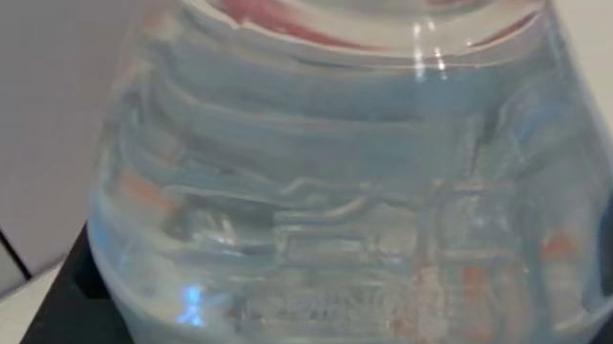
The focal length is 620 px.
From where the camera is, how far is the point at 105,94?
31.8 centimetres

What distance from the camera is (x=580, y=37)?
1.585 ft

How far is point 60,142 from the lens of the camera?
0.317m

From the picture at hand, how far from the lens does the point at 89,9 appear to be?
283mm

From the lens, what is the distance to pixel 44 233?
349 mm

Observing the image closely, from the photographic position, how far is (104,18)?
0.956 ft

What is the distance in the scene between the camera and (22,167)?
0.311 meters

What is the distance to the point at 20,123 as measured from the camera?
29.5 centimetres
